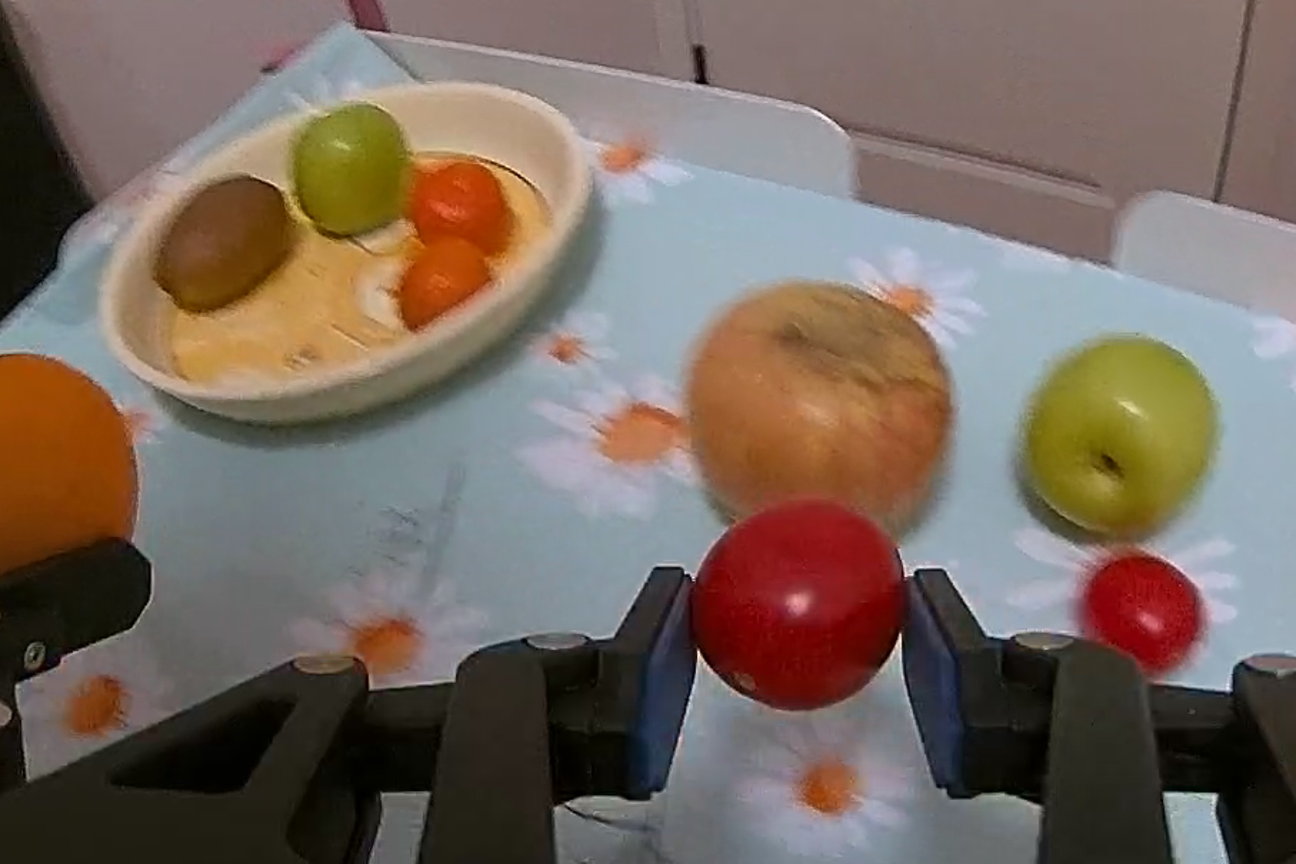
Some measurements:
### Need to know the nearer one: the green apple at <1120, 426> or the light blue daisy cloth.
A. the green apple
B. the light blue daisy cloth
A

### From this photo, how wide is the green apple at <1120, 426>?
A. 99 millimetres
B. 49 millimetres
B

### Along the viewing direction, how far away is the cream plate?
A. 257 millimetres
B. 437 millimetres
B

